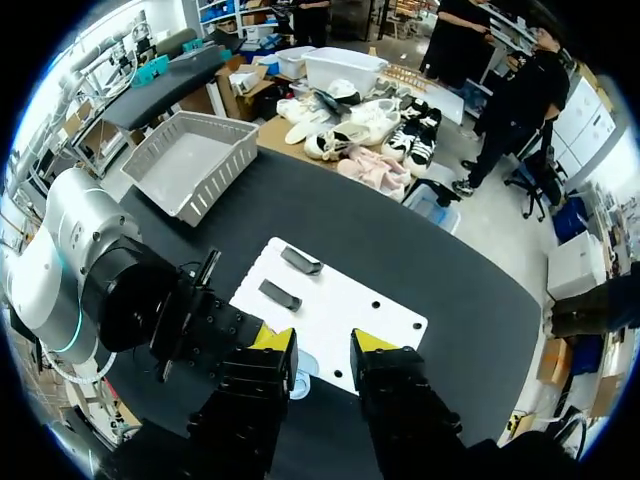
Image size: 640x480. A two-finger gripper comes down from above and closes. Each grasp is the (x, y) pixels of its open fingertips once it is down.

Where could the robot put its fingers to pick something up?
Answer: [[274, 309], [289, 286]]

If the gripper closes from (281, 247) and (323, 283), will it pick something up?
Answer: Yes

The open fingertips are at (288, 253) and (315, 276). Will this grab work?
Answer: No

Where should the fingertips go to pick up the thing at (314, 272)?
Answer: [[295, 276], [308, 254]]

